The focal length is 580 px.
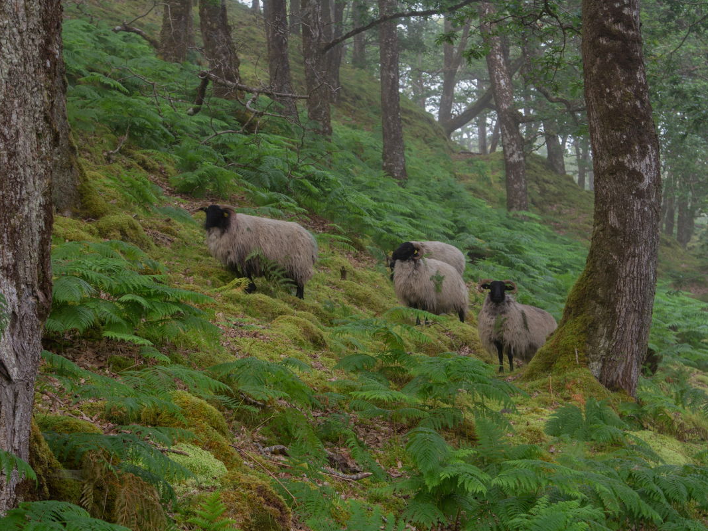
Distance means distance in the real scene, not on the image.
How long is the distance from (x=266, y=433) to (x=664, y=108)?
20808 millimetres

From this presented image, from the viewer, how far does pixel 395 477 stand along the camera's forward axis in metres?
4.59

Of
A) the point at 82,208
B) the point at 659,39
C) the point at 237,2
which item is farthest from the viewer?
the point at 237,2

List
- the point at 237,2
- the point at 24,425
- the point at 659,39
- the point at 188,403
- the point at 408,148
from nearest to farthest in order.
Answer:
1. the point at 24,425
2. the point at 188,403
3. the point at 659,39
4. the point at 408,148
5. the point at 237,2

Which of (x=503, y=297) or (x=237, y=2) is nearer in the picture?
(x=503, y=297)

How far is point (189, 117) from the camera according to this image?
12.6 meters

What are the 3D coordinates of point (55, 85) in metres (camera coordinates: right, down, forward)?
(-1.36, -0.82, 2.63)

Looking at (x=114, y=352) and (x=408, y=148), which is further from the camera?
(x=408, y=148)

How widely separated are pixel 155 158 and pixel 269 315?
4.69 metres

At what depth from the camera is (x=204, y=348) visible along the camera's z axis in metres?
5.53

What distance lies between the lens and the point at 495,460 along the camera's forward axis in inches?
164

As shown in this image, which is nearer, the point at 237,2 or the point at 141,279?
the point at 141,279

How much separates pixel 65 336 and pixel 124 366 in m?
0.57

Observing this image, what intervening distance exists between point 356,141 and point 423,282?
9854mm

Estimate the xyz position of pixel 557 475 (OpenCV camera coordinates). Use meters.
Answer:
(1.29, 1.33, 3.64)

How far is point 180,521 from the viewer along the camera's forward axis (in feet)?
9.67

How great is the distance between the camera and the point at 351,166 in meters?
16.6

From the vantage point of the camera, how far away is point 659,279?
908 inches

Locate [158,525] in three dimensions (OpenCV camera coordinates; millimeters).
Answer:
(-917, 1221, 2708)

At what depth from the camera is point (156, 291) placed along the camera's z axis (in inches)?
186

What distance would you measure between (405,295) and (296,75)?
56.7 feet

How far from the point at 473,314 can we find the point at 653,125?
21.2ft

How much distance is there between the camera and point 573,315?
7.53m
